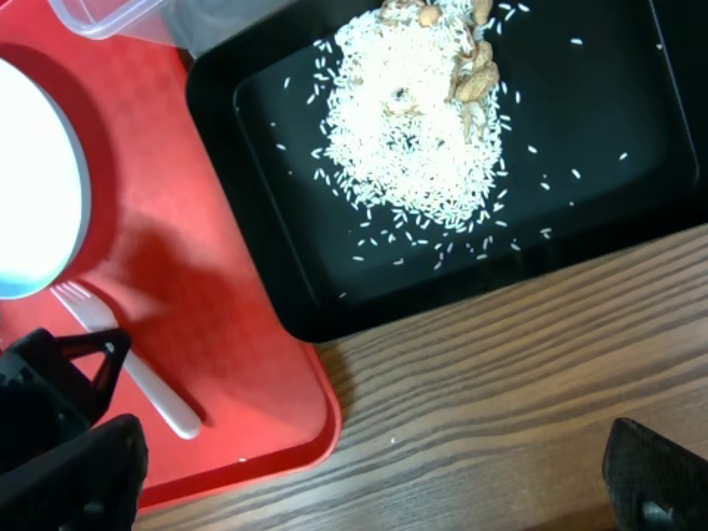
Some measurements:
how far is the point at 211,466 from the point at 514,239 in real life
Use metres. about 0.300 m
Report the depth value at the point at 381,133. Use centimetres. about 29.7 cm
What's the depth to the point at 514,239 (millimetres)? about 292 mm
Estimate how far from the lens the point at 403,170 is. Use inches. about 11.8 in
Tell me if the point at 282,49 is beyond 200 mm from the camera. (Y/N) Y
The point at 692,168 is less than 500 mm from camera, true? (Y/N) Y
